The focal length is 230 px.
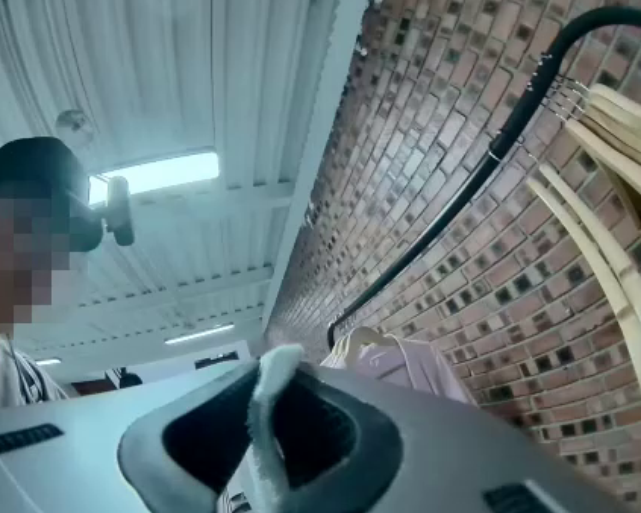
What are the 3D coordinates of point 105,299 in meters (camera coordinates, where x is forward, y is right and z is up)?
(2.079, -2.694, -0.592)

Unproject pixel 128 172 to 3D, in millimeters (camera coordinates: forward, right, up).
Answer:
(838, -938, 430)

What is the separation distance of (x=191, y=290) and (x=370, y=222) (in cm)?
253.4

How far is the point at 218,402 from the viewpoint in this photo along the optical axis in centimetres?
7.1

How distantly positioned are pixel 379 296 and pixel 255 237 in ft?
5.555

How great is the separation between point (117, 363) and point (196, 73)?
4.985m

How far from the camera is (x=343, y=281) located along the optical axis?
4.852 feet

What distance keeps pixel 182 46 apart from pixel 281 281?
2.381m

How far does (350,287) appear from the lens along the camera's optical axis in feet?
4.679

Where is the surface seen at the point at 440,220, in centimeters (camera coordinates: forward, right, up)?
(37.1, 19.9, 5.7)

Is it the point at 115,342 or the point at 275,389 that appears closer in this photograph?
the point at 275,389

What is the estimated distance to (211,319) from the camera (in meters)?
3.819

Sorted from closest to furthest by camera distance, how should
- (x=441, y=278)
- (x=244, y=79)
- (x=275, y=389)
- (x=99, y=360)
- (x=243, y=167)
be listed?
(x=275, y=389) < (x=441, y=278) < (x=244, y=79) < (x=243, y=167) < (x=99, y=360)

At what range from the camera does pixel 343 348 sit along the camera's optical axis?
658 mm

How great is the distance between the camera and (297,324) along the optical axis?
97.28 inches

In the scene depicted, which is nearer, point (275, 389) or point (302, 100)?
point (275, 389)

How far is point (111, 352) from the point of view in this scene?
117.11 inches

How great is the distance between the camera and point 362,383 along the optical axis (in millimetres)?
87

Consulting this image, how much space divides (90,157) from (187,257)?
1470 millimetres

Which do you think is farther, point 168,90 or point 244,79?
point 244,79

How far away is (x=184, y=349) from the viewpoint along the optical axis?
12.513 feet

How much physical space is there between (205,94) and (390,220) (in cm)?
125.9

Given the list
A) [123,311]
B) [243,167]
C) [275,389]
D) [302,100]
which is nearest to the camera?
[275,389]
